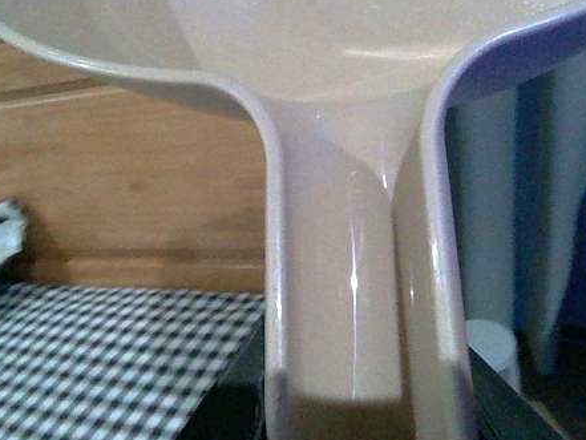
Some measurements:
### i need the depth for point (296,91)
Use centimetres. Return JSON.
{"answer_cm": 17}

### Find the real distance, not the image one, between point (506,32) and point (296,91). Use centimetres. Return JSON.
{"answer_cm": 10}

### What depth does the camera see point (374,427) at, in centimetres? Return JSON.
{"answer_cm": 8}

### For my depth test, please say which of point (506,32) and point (215,354) is the farther object. Return JSON.
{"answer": "point (215,354)"}

### Okay, point (405,9) versus point (334,282): which one's closer to the camera? Return JSON.
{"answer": "point (334,282)"}

### Can you measure point (425,1) to point (334,282), in centimetres? Return JSON.
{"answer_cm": 11}

### How far away does point (425,1) sit from the point where this was shot, in centimetres? Return JSON.
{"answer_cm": 17}

